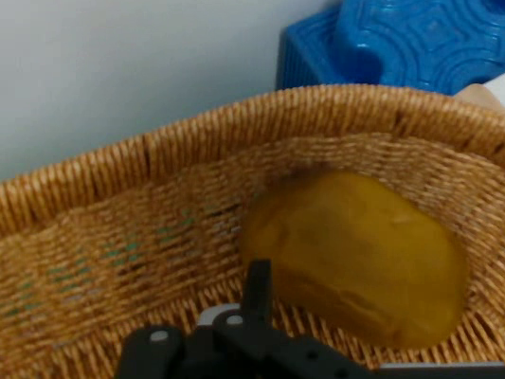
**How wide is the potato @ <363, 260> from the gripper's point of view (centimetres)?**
I'd put it at 5.7 cm.

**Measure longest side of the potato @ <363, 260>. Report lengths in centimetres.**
It measures roughly 9.2 cm.

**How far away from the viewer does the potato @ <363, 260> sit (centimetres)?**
Depth: 21.3 cm.

